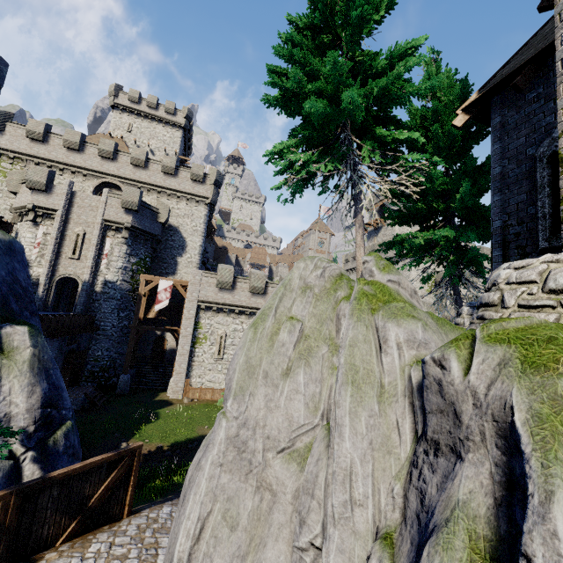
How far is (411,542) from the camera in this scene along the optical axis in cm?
229

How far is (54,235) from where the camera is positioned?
23.2 metres

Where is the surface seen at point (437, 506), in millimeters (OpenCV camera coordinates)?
(1139, 1639, 2053)

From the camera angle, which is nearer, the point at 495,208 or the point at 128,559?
the point at 128,559

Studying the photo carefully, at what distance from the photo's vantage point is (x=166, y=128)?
43.7m

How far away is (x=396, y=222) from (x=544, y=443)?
1226 centimetres

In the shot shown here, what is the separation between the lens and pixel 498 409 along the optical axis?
1.90m

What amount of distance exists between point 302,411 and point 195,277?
21740 mm

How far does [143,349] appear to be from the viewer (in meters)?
28.3

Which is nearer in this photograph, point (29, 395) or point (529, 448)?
point (529, 448)

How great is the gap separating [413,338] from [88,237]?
92.4 feet

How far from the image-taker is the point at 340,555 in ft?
8.70

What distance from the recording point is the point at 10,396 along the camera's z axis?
32.2 ft

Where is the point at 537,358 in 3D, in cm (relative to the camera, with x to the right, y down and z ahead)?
(176, 53, 194)

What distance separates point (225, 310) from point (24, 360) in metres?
15.4

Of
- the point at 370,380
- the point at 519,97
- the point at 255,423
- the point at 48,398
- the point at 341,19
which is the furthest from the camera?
the point at 48,398

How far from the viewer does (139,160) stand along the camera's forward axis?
2958cm

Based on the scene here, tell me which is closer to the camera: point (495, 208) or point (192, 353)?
point (495, 208)

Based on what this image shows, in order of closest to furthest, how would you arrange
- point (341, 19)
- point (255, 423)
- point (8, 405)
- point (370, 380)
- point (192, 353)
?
1. point (370, 380)
2. point (255, 423)
3. point (341, 19)
4. point (8, 405)
5. point (192, 353)

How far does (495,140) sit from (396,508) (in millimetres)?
9175

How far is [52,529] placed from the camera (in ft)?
21.2

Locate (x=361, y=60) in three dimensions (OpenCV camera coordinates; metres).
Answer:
(2.38, -6.54, 8.32)

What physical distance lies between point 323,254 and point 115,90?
53.1 meters
